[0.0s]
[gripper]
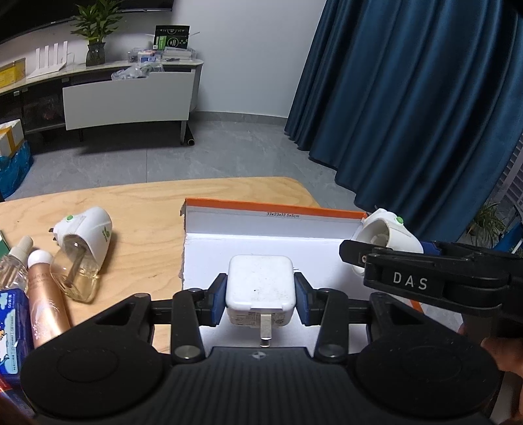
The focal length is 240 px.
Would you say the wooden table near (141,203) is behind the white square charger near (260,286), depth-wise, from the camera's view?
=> Yes.
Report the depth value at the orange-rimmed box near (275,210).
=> 0.268 metres.
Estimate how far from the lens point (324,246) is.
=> 0.301 metres.
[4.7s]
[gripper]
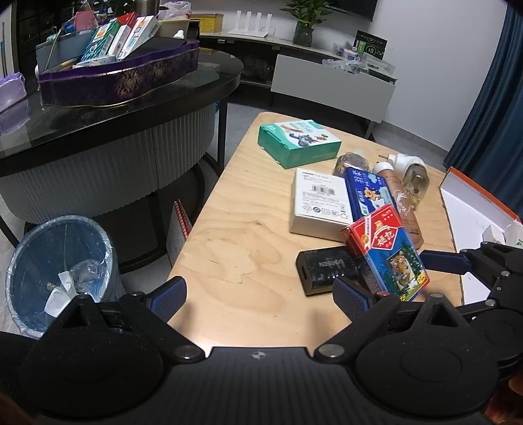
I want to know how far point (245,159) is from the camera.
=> 0.302 metres.
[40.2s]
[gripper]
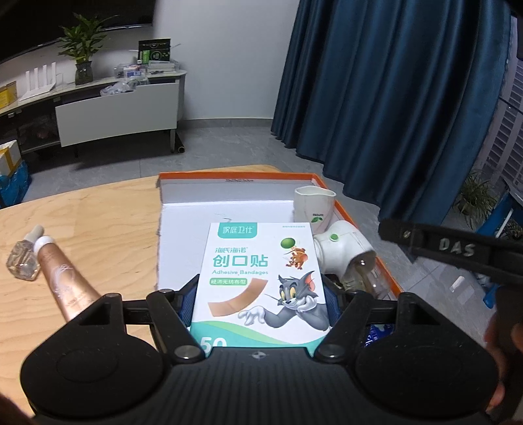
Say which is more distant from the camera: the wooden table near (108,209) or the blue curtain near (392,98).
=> The blue curtain.
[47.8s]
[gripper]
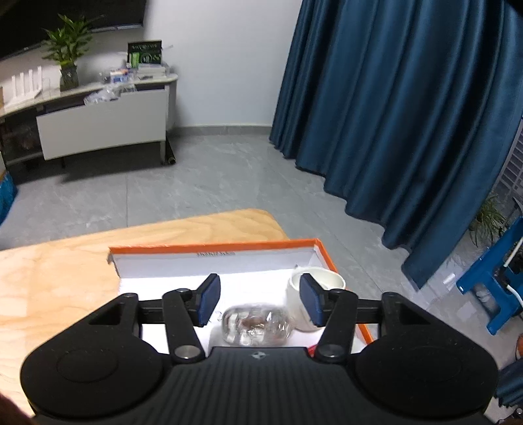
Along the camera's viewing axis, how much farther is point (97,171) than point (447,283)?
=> 0.149 metres.
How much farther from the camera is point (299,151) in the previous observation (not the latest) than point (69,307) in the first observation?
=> 1.261 metres.
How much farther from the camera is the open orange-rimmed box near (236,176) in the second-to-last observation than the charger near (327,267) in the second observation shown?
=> 0.134 metres.
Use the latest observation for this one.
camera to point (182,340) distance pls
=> 0.066 metres.
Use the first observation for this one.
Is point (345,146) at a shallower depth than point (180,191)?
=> No.
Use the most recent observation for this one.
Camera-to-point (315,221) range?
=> 1.017 metres.
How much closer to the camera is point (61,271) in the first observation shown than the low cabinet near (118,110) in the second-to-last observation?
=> 0.703 metres.
